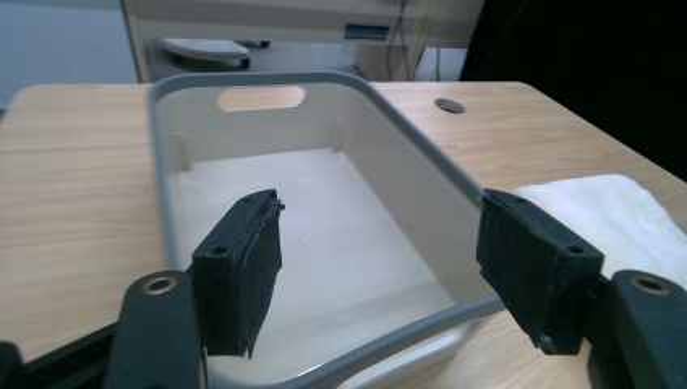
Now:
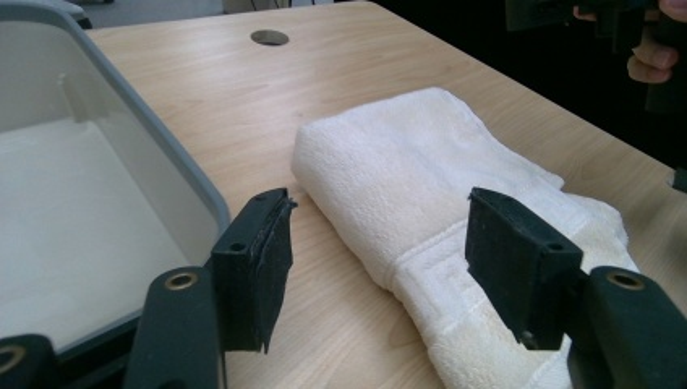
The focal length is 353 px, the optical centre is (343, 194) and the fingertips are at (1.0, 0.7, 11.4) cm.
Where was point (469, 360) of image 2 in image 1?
out of view
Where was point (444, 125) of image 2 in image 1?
[632, 208]
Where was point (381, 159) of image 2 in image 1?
[593, 226]
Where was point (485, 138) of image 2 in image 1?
[670, 227]
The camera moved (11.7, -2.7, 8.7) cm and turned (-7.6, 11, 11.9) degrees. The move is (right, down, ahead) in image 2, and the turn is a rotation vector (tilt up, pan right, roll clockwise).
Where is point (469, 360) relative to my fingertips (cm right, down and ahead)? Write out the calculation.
In image 1: out of view, so can't triangulate
Depth by eye ~ 17.0 cm
Right of the camera = (x - centre x) * depth / focal length = (469 - 343) * 17.0 / 353 = 6.1 cm
Down from the camera = (y - centre y) * depth / focal length = (360 - 194) * 17.0 / 353 = 8.0 cm
Offset = (right, down, depth) - fingertips = (6.1, 8.0, 17.0) - (1.0, 0.7, 11.4) = (5.1, 7.3, 5.6) cm
Between the fingers? no
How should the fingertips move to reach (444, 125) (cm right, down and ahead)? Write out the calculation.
In image 1: (632, 208)
Lens distortion: small
Without the rotation = (632, 208) rotated by (7.6, -11, -11.9) degrees = (529, 115)
Parallax in x = 529 - 444 = 85 px
Pixels from centre = 529 - 343 = 186 px
Depth = (focal length * move right - pixels from centre * move ahead) / parallax = (353 * 11.7 - 186 * 8.7) / 85 = (4130.1 - 1618.2) / 85 = 2511.9 / 85 = 29.6 cm
Right of the camera = (x - centre x) * depth / focal length = (444 - 343) * 29.6 / 353 = 8.5 cm
Down from the camera = (y - centre y) * depth / focal length = (125 - 194) * 29.6 / 353 = -5.8 cm
Offset = (right, down, depth) - fingertips = (8.5, -5.8, 29.6) - (1.0, 0.7, 11.4) = (7.5, -6.5, 18.2) cm
Between the fingers? no
